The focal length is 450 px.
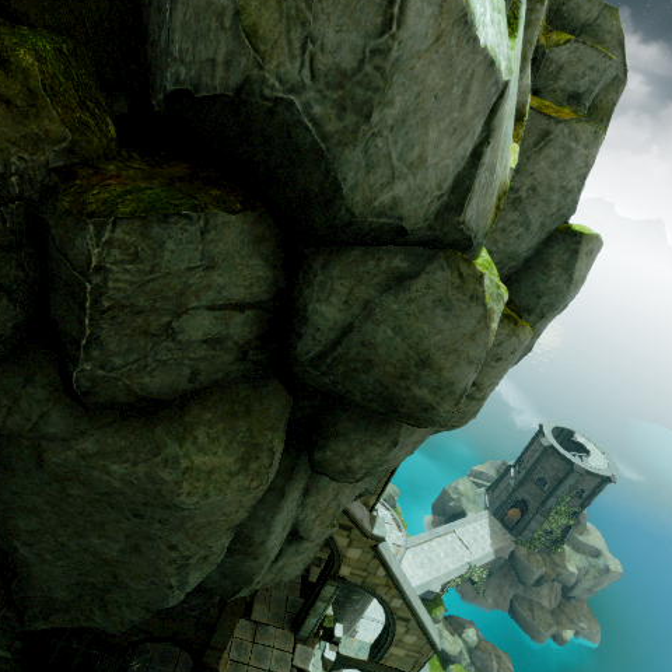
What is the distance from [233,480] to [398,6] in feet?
14.7

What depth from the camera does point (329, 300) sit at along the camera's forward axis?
4052 mm

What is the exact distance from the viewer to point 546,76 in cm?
781

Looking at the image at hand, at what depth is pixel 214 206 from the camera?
3.23 meters

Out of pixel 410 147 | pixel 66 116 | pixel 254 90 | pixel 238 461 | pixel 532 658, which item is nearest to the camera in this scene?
pixel 254 90

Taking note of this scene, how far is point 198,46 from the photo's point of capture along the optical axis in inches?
112

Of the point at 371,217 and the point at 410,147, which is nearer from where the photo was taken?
the point at 410,147

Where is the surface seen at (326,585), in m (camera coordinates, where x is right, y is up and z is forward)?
(-0.38, -10.16, 18.15)

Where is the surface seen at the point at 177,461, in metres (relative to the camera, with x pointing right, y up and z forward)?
(-1.58, -1.24, 4.41)

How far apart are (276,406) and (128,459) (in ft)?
5.21

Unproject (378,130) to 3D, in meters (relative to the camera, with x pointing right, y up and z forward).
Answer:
(0.26, 1.26, 2.76)

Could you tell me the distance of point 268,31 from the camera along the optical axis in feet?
8.39

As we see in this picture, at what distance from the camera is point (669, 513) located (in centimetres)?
7888

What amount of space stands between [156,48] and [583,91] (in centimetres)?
728

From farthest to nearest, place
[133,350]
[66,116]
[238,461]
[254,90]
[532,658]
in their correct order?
[532,658] > [238,461] > [133,350] > [66,116] > [254,90]

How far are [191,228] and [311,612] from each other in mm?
20193

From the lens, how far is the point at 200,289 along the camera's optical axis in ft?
11.8

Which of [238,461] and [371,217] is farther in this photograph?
[238,461]

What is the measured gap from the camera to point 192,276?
3.43m

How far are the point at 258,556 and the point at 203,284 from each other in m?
6.09

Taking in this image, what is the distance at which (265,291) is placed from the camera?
159 inches

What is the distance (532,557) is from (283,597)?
29101 millimetres

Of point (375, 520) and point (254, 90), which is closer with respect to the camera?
point (254, 90)
